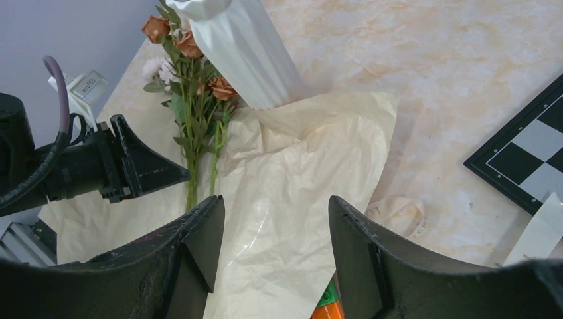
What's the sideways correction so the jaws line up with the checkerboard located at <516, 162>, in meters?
0.250 m to the right
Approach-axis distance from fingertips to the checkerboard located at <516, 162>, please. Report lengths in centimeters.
Approximately 11.0 cm
